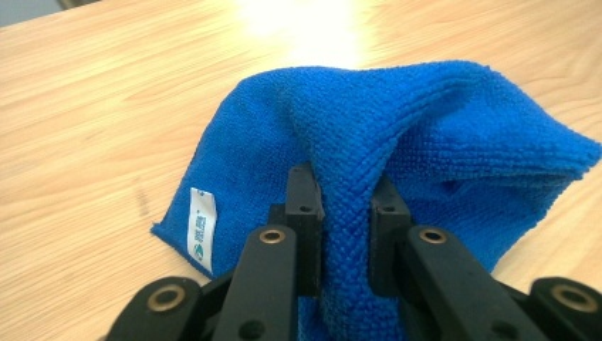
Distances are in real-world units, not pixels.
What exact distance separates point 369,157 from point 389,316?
4.2 cm

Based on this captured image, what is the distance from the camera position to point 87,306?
14.9 cm

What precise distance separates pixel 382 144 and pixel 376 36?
222mm

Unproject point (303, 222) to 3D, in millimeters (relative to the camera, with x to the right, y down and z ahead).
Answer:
(0, 13, 75)

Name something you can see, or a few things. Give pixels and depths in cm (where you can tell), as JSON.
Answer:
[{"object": "bright blue cloth", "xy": [396, 142]}, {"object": "white label", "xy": [200, 230], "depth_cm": 13.5}]

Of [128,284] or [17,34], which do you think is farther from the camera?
[17,34]

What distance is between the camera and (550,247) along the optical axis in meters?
0.156

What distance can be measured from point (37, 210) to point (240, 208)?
143 mm

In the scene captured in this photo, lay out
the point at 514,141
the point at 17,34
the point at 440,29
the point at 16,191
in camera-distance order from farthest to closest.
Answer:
the point at 17,34 > the point at 440,29 > the point at 16,191 > the point at 514,141

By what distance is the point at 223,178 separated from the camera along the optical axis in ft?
0.448

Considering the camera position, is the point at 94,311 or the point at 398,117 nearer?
the point at 398,117

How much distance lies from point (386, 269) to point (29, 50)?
14.34 inches

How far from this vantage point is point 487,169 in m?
0.093

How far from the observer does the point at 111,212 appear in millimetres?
179

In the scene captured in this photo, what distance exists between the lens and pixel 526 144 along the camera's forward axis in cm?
9.1

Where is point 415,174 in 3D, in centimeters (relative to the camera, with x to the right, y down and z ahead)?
(3.9, 0.1, 10.4)

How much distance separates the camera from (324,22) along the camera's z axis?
0.949ft

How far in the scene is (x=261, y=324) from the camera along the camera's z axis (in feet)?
0.159
